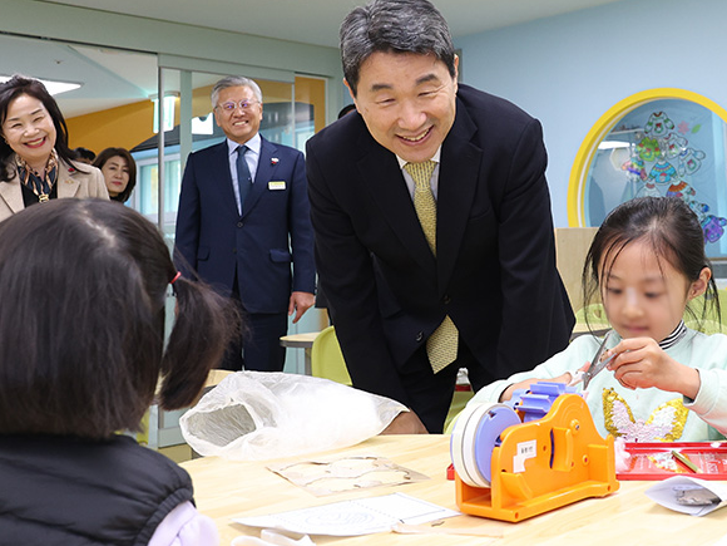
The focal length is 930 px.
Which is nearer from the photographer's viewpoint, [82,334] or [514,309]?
[82,334]

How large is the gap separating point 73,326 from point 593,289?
3.95 feet

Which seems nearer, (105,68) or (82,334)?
(82,334)

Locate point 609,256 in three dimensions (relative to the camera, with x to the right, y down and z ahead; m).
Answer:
(0.45, -0.03, 1.69)

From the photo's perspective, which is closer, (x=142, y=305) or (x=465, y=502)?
(x=142, y=305)

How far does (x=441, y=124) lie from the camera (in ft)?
6.12

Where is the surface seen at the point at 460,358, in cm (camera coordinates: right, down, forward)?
(23, 20, 222)

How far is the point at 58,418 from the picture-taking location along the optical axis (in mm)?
846

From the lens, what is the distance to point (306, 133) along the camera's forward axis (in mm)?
7187

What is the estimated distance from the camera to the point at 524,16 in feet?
21.7

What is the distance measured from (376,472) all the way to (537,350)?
781 mm

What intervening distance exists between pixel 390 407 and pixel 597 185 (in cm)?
516

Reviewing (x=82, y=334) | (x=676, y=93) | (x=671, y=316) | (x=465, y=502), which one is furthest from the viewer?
(x=676, y=93)

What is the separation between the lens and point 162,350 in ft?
3.09

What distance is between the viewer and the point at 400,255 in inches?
81.7

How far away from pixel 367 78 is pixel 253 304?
2706 millimetres

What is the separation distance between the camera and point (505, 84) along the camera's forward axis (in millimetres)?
6927

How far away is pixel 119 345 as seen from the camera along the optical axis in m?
0.86

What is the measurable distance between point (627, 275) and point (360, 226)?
66 centimetres

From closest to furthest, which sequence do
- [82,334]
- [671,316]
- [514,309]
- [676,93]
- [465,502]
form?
[82,334]
[465,502]
[671,316]
[514,309]
[676,93]

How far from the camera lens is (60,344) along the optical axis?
834 millimetres

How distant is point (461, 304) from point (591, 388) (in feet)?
1.73

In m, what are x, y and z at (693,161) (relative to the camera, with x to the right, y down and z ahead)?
(2.13, -0.72, 5.93)
